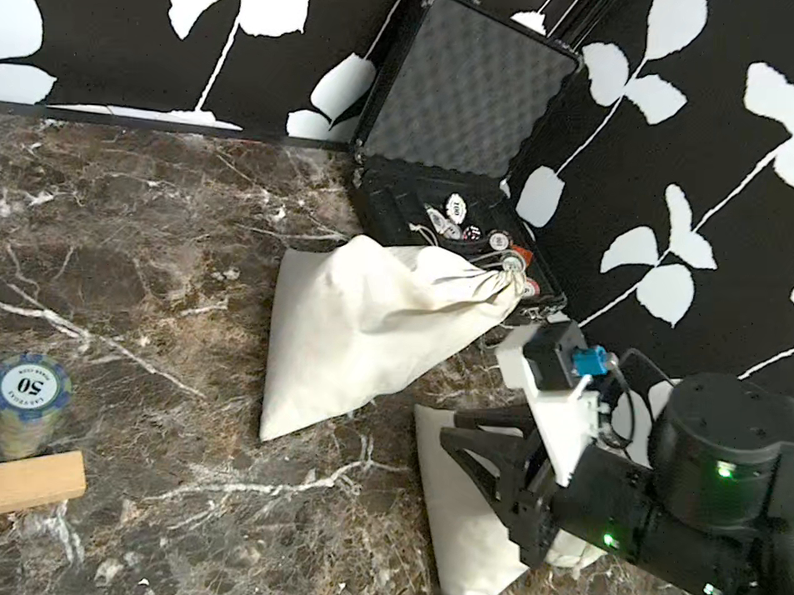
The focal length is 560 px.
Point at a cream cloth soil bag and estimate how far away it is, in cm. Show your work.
Pixel: (377, 312)
Edge pixels: (351, 241), (403, 388)
Apparent size = sqrt((403 - 351)^2 + (388 - 241)^2) = 156 px
True size ≈ 13.1 cm
Depth = focal length * true size / apparent size = 560 * 13.1 / 156 = 47.0 cm
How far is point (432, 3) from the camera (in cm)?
59.5
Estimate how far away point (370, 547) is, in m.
0.464
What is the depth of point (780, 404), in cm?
28.9
